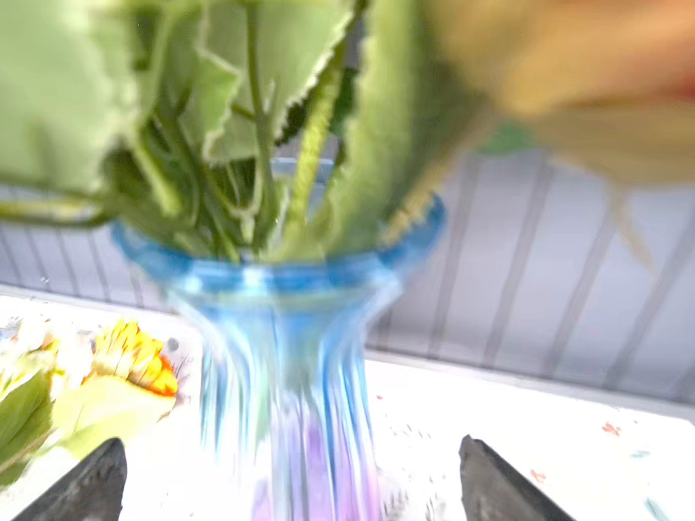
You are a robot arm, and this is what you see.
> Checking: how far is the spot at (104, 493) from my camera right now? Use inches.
~2.7 in
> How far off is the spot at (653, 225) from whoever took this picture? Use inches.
~12.6 in
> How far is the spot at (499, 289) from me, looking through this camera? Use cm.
~36.1 cm
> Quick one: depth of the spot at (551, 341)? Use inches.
~14.8 in
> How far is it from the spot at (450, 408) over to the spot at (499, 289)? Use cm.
~12.0 cm
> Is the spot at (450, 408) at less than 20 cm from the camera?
no
